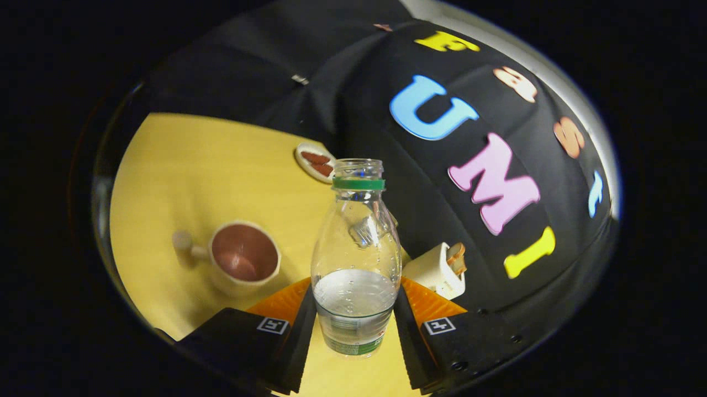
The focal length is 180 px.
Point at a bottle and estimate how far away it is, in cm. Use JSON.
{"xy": [357, 266], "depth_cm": 9.6}
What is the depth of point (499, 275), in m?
0.521
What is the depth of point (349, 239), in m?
0.098
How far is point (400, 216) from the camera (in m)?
0.699
